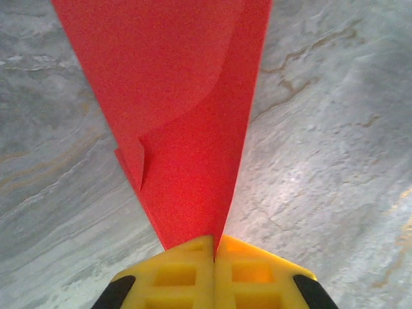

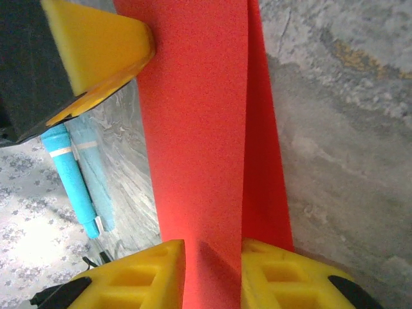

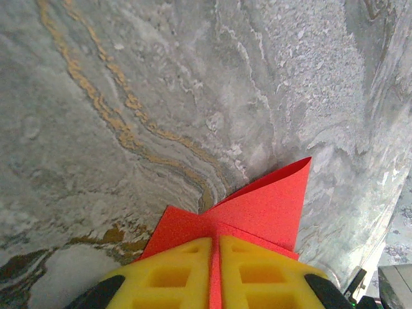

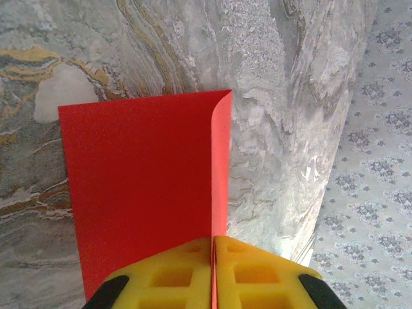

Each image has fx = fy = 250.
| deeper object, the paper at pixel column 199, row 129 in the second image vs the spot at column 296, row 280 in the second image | the paper at pixel column 199, row 129 in the second image |
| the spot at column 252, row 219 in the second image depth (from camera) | 9 centimetres |
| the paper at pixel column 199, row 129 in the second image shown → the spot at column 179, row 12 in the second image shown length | 5 centimetres |
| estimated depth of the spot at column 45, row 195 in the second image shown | 66 centimetres |
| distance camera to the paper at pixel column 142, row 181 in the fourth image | 8 centimetres |
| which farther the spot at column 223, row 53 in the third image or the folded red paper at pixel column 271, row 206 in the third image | the folded red paper at pixel column 271, row 206 in the third image |
